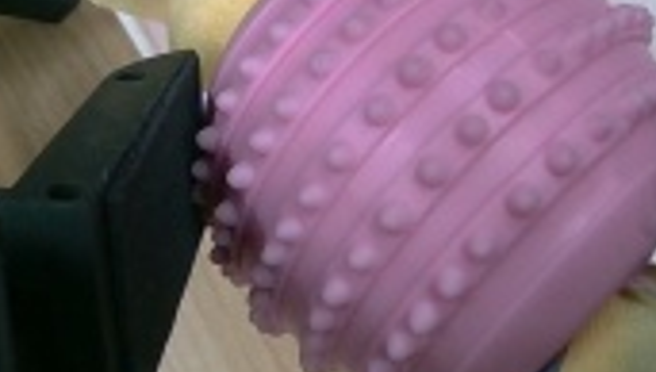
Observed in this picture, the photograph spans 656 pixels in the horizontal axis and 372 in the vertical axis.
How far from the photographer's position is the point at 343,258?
0.08 meters

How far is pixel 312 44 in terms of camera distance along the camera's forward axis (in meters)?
0.09

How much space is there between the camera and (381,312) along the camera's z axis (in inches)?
3.29

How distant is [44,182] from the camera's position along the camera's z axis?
74mm

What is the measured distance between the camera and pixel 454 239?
8.0 cm

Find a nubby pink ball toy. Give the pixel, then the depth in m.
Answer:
[443,174], 0.079 m

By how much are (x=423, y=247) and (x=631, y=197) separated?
0.83 inches

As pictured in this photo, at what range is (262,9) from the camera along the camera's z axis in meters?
0.09

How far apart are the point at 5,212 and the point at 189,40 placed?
0.05m

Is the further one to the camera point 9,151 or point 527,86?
point 9,151

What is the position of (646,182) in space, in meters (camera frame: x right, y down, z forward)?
(0.032, 0.000, 0.082)

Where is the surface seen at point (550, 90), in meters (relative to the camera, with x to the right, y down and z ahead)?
(0.022, -0.010, 0.081)

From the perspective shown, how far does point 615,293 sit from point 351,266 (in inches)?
1.12

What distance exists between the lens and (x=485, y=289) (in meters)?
0.08

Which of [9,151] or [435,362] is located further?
[9,151]

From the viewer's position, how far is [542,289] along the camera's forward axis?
0.263 ft
